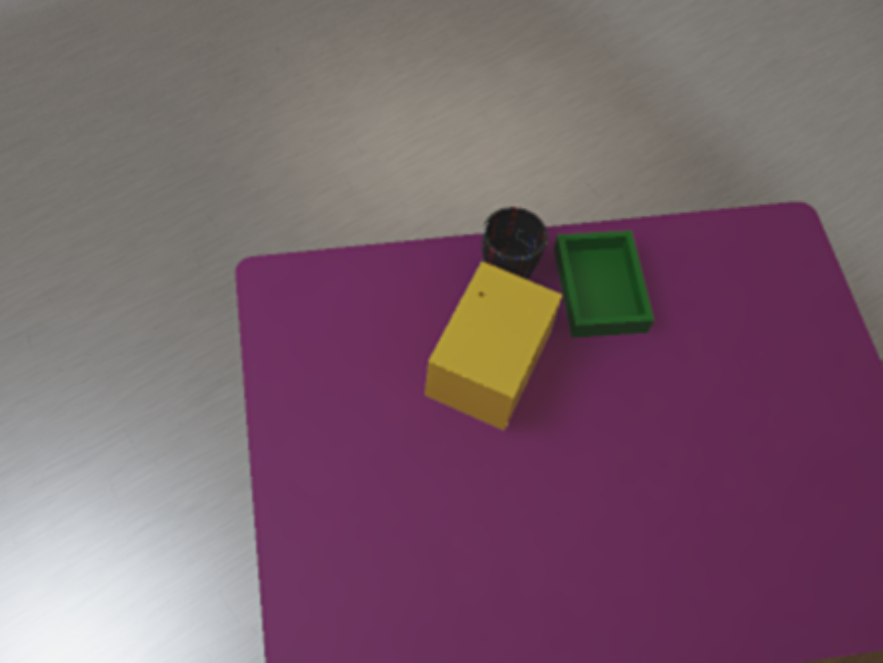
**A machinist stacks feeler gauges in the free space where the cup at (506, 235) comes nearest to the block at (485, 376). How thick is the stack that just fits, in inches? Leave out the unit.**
0.7

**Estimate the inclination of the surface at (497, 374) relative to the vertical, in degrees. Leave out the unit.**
90

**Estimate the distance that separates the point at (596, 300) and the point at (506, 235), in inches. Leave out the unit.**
4.1

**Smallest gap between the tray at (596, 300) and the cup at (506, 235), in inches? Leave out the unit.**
0.8

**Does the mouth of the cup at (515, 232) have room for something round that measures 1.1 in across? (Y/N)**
Y.

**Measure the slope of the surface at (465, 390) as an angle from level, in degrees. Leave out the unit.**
89

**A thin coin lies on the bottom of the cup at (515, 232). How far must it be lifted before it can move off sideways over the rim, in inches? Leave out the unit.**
2.2

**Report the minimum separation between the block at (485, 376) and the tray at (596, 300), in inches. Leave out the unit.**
0.7

